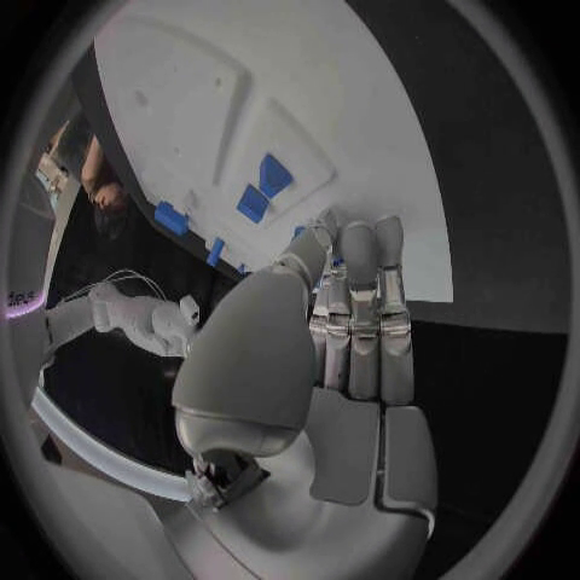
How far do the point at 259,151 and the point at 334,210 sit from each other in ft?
0.224

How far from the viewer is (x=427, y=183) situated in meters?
0.069

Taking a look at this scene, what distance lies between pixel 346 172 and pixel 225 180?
114 millimetres

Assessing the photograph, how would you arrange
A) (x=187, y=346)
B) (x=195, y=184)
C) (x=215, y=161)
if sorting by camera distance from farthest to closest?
(x=187, y=346)
(x=195, y=184)
(x=215, y=161)

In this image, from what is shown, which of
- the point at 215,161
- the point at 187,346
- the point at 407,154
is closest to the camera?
the point at 407,154

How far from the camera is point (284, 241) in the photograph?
0.656 feet

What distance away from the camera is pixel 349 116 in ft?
0.203

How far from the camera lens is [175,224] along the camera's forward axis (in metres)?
0.235

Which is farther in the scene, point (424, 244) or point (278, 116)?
point (424, 244)

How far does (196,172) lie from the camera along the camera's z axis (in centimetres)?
13.3

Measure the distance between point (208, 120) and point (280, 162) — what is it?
58 millimetres

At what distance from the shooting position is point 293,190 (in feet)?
0.368

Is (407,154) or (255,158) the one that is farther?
(255,158)

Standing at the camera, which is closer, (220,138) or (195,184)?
(220,138)

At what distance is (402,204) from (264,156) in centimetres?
9.8

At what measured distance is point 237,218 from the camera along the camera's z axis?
7.49 inches

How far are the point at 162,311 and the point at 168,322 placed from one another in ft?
0.090

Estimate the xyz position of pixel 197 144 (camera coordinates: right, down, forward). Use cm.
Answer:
(-7.8, -9.6, 10.0)

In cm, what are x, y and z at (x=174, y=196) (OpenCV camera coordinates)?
(-17.2, -11.0, 18.7)

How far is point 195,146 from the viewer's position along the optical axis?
0.338ft

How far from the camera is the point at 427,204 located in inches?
3.14

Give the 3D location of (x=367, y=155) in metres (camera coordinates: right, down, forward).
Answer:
(0.043, -0.062, 0.076)

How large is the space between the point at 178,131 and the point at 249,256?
0.665 ft
